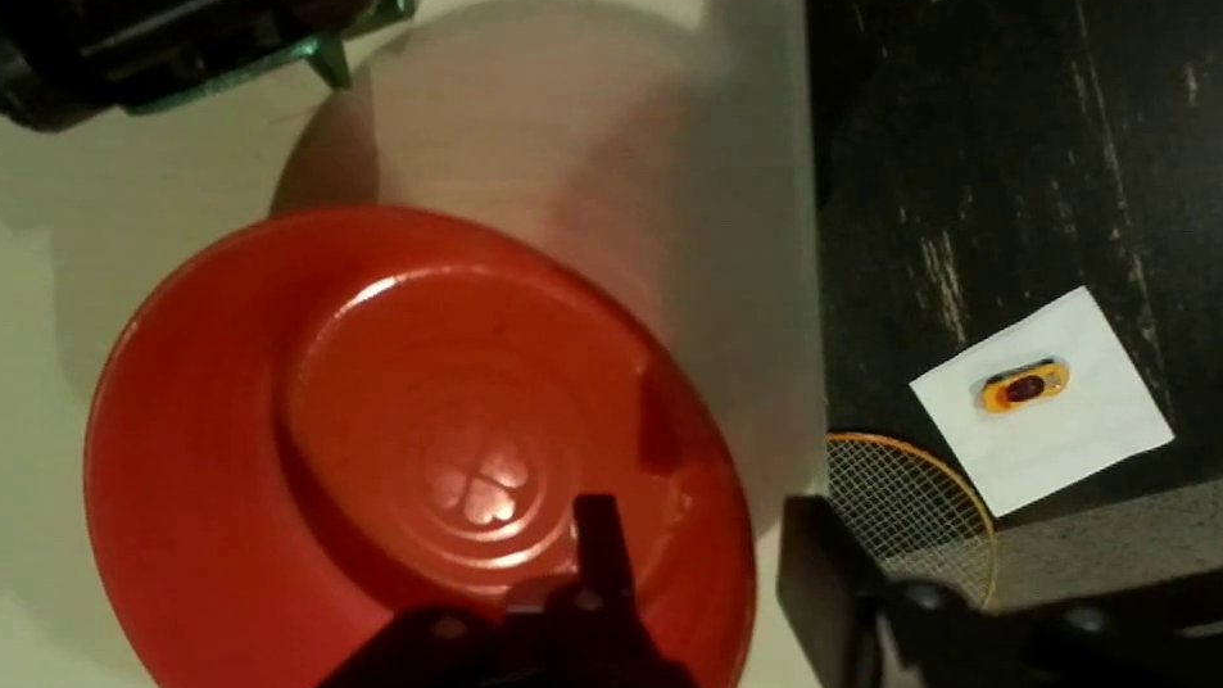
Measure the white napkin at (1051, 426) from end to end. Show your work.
Physical span ≈ 16.3 cm
Endpoints: (998, 333), (1081, 478)
Span in the image = sqrt((1081 - 998)^2 + (478 - 333)^2) = 167 px
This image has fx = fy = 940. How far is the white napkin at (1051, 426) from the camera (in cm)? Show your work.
Depth = focal length * physical span / span in the image = 940 * 16.3 / 167 = 91.7 cm
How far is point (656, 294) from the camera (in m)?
0.179
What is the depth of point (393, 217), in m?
0.157
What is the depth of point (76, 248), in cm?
20.9
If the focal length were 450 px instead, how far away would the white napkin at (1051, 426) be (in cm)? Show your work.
Depth = focal length * physical span / span in the image = 450 * 16.3 / 167 = 43.9 cm
